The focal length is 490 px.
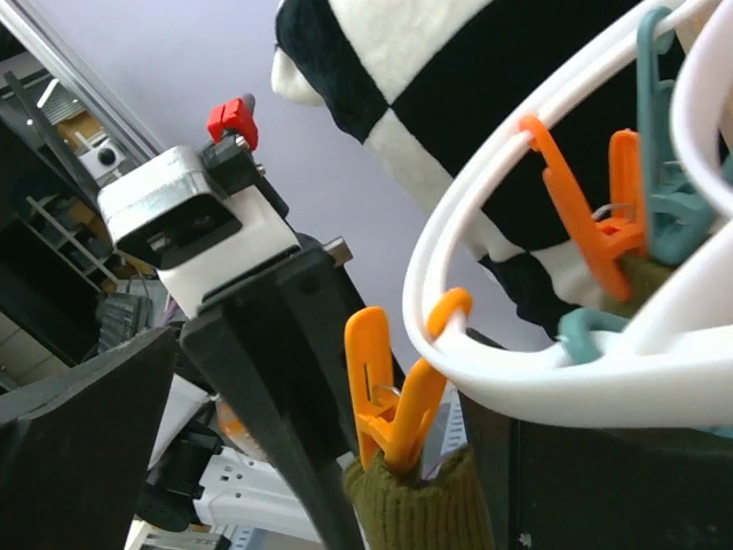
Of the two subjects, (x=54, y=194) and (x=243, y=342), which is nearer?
(x=243, y=342)

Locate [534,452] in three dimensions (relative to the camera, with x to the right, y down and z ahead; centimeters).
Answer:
(3.1, 3.3, 9.3)

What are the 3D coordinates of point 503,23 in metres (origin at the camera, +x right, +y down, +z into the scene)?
(0.072, -0.133, 0.264)

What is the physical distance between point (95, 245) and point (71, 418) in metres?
4.643

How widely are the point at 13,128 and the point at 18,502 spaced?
4518 millimetres

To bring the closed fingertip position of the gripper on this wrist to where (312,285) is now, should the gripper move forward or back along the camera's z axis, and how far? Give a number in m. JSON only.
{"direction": "forward", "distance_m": 0.046}

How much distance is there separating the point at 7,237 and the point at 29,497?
4702 millimetres

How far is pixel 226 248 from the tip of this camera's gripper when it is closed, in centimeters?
7.3

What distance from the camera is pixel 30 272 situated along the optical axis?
3799 mm

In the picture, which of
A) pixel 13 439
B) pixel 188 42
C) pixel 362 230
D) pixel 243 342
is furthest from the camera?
pixel 362 230

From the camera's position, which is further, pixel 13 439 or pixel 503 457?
pixel 503 457

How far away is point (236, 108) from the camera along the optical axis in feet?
0.643

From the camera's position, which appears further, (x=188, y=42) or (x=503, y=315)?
(x=503, y=315)

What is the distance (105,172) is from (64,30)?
0.616ft

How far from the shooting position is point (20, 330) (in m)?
3.206

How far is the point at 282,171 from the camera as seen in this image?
2.111 feet

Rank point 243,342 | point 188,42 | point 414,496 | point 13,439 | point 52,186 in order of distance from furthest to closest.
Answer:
point 52,186
point 188,42
point 243,342
point 414,496
point 13,439

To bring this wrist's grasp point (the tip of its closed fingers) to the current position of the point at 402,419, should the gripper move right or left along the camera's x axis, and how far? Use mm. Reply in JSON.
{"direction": "right", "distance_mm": 26}

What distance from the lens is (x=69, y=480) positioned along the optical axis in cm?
8.7

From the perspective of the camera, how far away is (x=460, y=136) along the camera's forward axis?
321 millimetres

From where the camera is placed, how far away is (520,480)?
0.100 meters

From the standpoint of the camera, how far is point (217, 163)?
0.179m

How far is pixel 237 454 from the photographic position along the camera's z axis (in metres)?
0.494

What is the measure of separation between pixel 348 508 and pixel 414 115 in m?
0.245

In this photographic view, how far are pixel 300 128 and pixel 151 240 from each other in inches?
17.54

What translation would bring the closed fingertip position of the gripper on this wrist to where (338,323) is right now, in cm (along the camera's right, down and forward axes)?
(0.5, 0.1, 4.7)

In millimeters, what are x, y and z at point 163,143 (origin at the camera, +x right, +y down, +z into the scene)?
(-281, -181, 659)
